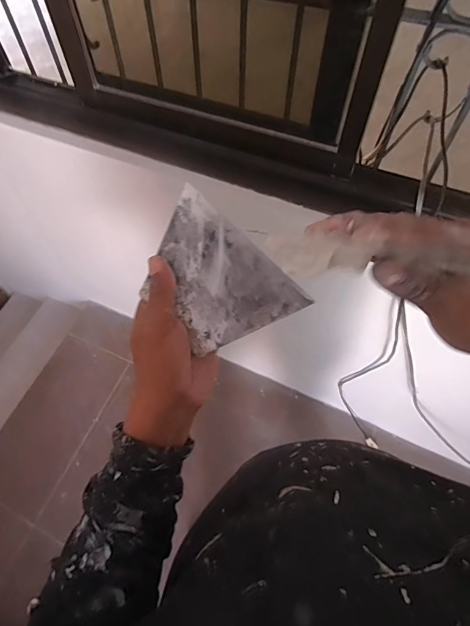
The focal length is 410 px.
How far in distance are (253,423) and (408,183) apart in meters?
1.106

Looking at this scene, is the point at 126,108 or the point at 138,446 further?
the point at 126,108

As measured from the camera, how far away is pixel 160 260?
13.30 inches

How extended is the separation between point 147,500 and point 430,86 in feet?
2.591

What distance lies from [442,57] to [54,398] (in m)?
1.703

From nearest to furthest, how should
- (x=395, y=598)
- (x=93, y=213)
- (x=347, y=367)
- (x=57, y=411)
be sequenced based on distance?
(x=395, y=598)
(x=93, y=213)
(x=347, y=367)
(x=57, y=411)

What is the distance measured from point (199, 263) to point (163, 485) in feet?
0.604

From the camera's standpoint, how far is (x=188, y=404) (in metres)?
0.345

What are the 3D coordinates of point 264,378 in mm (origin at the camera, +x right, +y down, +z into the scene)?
(114, 254, 1657)

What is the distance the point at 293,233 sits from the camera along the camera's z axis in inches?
33.45

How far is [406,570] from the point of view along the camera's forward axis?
218mm

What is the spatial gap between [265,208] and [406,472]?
2.011 feet

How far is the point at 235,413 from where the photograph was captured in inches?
63.88

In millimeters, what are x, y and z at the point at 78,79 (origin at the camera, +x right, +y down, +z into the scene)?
(-321, -479, 784)

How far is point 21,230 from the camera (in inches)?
62.98

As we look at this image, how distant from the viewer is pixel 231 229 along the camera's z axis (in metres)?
0.346

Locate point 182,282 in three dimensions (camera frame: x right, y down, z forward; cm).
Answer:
(-4.6, -2.8, 35.3)

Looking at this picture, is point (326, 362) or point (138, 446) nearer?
point (138, 446)

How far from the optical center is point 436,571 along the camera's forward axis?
0.708 feet

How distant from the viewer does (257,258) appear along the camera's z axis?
1.127 ft

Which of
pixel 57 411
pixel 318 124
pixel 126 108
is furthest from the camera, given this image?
pixel 57 411

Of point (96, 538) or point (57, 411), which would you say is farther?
point (57, 411)

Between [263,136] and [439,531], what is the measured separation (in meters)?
0.659
